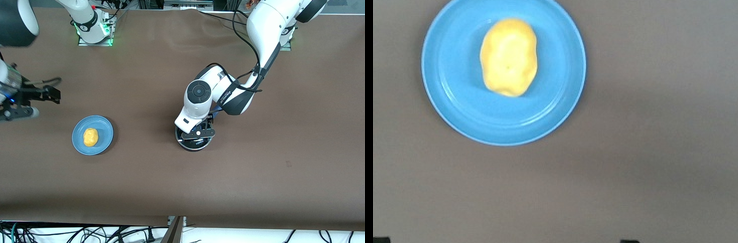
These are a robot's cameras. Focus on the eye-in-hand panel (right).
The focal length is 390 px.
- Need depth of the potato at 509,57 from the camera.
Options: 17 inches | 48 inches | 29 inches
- 17 inches
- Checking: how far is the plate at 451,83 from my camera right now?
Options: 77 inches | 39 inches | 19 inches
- 19 inches
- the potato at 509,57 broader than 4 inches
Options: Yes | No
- No
